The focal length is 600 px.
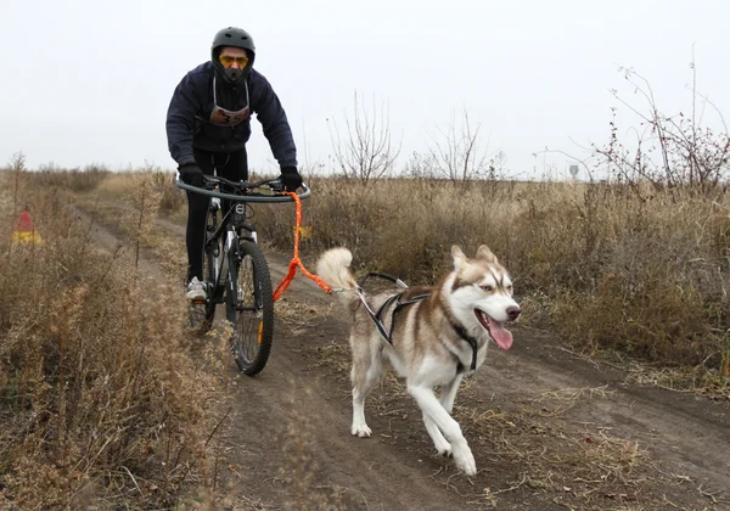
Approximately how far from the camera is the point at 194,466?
2730 mm

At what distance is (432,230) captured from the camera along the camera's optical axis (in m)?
8.00

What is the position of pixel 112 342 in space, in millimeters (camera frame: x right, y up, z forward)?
(-1425, -491, 3379)

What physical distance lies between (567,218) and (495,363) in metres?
2.82

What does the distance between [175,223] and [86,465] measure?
12.6 m

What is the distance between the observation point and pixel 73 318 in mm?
2678

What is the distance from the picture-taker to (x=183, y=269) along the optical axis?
7527 mm

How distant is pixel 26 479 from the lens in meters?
2.15

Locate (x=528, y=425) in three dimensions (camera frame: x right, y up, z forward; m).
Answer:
(1.06, -1.10, 3.87)

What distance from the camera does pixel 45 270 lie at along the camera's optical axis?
14.7 ft

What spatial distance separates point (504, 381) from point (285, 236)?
6.71 m

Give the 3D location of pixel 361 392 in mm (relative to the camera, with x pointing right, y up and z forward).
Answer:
(-19, -858, 3752)

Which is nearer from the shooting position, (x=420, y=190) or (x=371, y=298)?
(x=371, y=298)

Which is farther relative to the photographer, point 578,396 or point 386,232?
point 386,232

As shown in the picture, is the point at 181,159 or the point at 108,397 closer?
the point at 108,397

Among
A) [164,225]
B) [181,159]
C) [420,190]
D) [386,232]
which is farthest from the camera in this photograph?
[164,225]

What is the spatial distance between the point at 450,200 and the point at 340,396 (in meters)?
5.02

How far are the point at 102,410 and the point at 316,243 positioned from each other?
743 cm

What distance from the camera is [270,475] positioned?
3.09 meters

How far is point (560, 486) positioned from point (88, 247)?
4.79 meters

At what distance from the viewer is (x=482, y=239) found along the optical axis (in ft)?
24.5

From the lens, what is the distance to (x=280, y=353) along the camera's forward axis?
5.12 m

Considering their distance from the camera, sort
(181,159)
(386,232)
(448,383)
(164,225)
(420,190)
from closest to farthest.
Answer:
(448,383) < (181,159) < (386,232) < (420,190) < (164,225)
